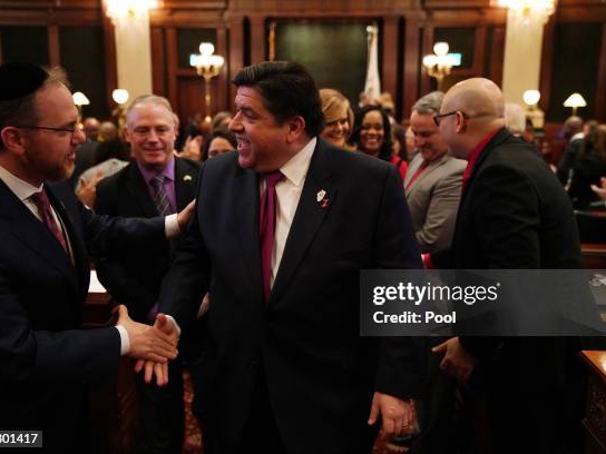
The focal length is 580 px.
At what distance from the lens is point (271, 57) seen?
1193 centimetres

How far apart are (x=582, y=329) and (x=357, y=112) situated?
2.06m

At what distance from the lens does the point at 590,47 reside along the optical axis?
37.9 feet

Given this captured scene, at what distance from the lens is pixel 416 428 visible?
120 inches

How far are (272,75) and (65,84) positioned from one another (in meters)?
0.62

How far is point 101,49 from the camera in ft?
39.6

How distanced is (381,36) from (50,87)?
36.4 feet

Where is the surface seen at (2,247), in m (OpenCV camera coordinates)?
(-0.79, 0.05, 1.51)

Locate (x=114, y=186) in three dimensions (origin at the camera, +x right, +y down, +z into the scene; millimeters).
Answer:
(-853, -184, 2595)

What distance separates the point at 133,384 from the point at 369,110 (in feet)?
7.01

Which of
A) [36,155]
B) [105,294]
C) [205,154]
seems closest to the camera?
[36,155]

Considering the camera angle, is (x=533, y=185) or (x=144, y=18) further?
(x=144, y=18)

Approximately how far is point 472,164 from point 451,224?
57cm

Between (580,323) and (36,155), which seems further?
(580,323)

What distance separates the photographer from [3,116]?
1.57 meters

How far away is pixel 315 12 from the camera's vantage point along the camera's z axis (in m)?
11.6

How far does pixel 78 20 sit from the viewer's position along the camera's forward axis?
39.1ft

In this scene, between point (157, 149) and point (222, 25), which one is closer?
point (157, 149)

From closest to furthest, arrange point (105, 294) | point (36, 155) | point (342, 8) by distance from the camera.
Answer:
point (36, 155) < point (105, 294) < point (342, 8)

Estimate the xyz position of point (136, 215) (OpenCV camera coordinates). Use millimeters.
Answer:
(-739, -52, 2549)

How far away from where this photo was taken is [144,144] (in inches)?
102

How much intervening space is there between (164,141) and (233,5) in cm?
1001

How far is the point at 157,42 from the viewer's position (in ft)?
39.5
